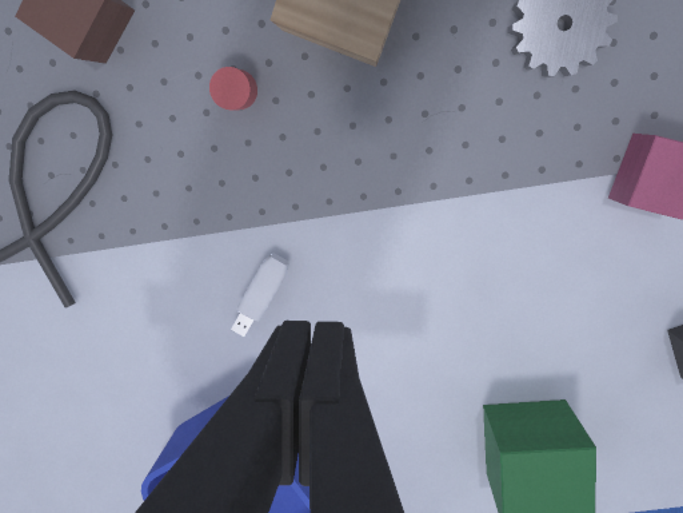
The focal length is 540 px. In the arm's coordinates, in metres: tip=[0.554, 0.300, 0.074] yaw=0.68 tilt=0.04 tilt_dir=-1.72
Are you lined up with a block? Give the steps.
Block: pixel (339, 24)
Going straight down, the gripper lands at: (345, 229)
Gap right in the picture ~ -0.003 m
Gap up in the picture ~ 0.092 m
Picture right, in the arm's axes = (cos(yaw), sin(yaw)) = (cos(0.68), sin(0.68)) = (0.778, 0.629)
Picture up, in the arm's axes = (-sin(yaw), cos(yaw)) = (-0.629, 0.778)
Move = gap right * picture right + gap up * picture up = -0.003 * (0.778, 0.629) + 0.092 * (-0.629, 0.778) = (-0.060, 0.070) m
Goal = tip + move = (0.554, 0.300) + (-0.060, 0.070) = (0.494, 0.370) m
Length of the move = sqrt((-0.060)**2 + 0.070**2) = 0.092 m
Lined up (within 0.02 m)? 0.092 >= 0.02, so no
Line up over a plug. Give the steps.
Plug: pixel (260, 293)
Going straight down, the gripper lands at: (345, 229)
Gap right in the picture ~ -0.043 m
Gap up in the picture ~ -0.032 m
Picture right, in the arm's axes = (cos(yaw), sin(yaw)) = (cos(0.68), sin(0.68)) = (0.778, 0.629)
Picture up, in the arm's axes = (-sin(yaw), cos(yaw)) = (-0.629, 0.778)
Move = gap right * picture right + gap up * picture up = -0.043 * (0.778, 0.629) + (-0.032) * (-0.629, 0.778) = (-0.013, -0.052) m
Goal = tip + move = (0.554, 0.300) + (-0.013, -0.052) = (0.541, 0.248) m
Length of the move = sqrt((-0.013)**2 + (-0.052)**2) = 0.054 m
Already lined up (within 0.02 m)? 0.054 >= 0.02, so no
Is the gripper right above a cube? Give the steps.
Cube: pixel (79, 24)
Going straight down, the gripper lands at: (345, 229)
Gap right in the picture ~ -0.112 m
Gap up in the picture ~ 0.092 m
Picture right, in the arm's axes = (cos(yaw), sin(yaw)) = (cos(0.68), sin(0.68)) = (0.778, 0.629)
Picture up, in the arm's axes = (-sin(yaw), cos(yaw)) = (-0.629, 0.778)
Move = gap right * picture right + gap up * picture up = -0.112 * (0.778, 0.629) + 0.092 * (-0.629, 0.778) = (-0.145, 0.001) m
Goal = tip + move = (0.554, 0.300) + (-0.145, 0.001) = (0.409, 0.301) m
Length of the move = sqrt((-0.145)**2 + 0.001**2) = 0.145 m
Lined up (within 0.02 m)? 0.145 >= 0.02, so no
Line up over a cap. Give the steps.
Cap: pixel (232, 88)
Going straight down, the gripper lands at: (345, 229)
Gap right in the picture ~ -0.051 m
Gap up in the picture ~ 0.067 m
Picture right, in the arm's axes = (cos(yaw), sin(yaw)) = (cos(0.68), sin(0.68)) = (0.778, 0.629)
Picture up, in the arm's axes = (-sin(yaw), cos(yaw)) = (-0.629, 0.778)
Move = gap right * picture right + gap up * picture up = -0.051 * (0.778, 0.629) + 0.067 * (-0.629, 0.778) = (-0.082, 0.020) m
Goal = tip + move = (0.554, 0.300) + (-0.082, 0.020) = (0.472, 0.320) m
Length of the move = sqrt((-0.082)**2 + 0.020**2) = 0.084 m
Already lined up (within 0.02 m)? 0.084 >= 0.02, so no
